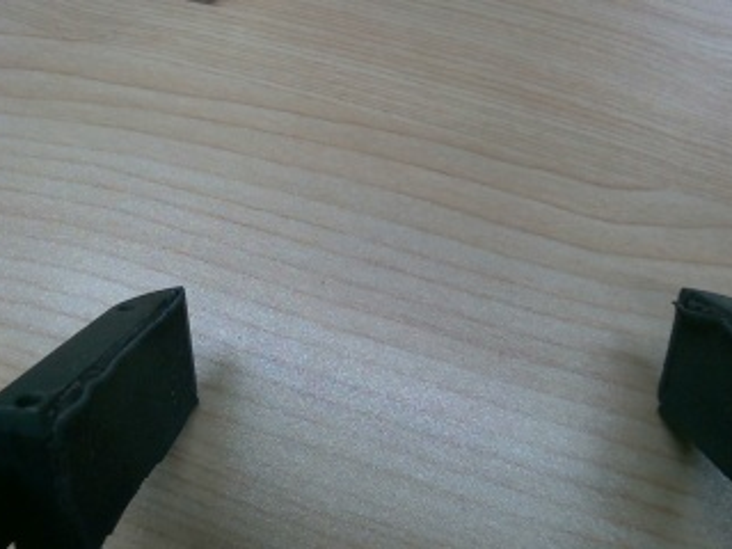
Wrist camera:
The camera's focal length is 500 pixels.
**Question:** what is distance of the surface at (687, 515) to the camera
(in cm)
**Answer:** Roughly 8.7 cm.

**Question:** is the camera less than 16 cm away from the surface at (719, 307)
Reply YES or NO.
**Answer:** YES.

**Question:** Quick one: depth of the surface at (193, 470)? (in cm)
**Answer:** Roughly 9.3 cm.

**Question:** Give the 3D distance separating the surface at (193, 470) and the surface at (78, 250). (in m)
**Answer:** Roughly 0.058 m.

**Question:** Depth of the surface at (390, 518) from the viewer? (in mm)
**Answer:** Roughly 89 mm.

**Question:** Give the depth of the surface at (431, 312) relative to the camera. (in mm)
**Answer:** Roughly 105 mm.

